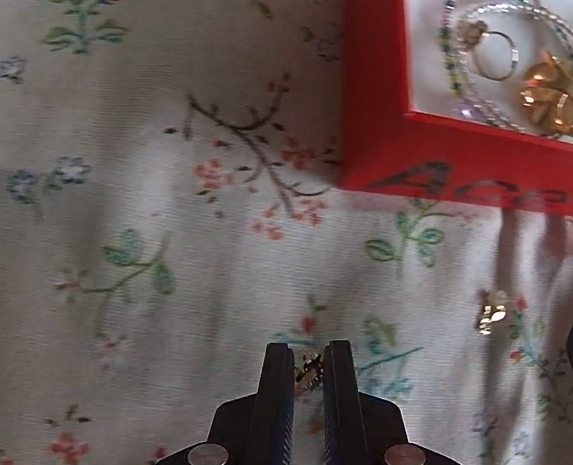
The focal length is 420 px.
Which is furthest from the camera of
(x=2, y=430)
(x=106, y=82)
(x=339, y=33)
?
(x=339, y=33)

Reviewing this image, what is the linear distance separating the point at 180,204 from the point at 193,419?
0.203ft

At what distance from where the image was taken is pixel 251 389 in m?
0.14

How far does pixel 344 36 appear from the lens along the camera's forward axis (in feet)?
0.56

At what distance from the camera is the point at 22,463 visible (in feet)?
0.38

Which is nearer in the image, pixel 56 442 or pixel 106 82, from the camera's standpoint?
pixel 56 442

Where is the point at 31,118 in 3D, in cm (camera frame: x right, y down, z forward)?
(-7.9, -3.4, 13.7)

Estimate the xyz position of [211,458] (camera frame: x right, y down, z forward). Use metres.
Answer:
(-0.012, 0.037, 0.074)

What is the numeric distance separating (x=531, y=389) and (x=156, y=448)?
0.13 metres

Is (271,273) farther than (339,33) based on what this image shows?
No

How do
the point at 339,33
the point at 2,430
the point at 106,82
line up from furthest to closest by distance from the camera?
the point at 339,33 > the point at 106,82 > the point at 2,430

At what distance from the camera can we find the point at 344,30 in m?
0.17

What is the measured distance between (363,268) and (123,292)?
7.3 centimetres

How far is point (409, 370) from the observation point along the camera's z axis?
0.491 feet

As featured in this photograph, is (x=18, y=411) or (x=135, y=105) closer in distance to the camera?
(x=18, y=411)

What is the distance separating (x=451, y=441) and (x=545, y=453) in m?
0.04

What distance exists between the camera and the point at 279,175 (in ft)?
0.51

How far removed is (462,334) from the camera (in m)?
0.16

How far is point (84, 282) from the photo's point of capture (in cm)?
13.2

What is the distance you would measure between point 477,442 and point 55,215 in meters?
0.15

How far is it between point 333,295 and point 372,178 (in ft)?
0.12

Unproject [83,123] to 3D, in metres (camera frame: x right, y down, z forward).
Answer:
(-0.062, -0.032, 0.140)

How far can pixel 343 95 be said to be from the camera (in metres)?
0.17
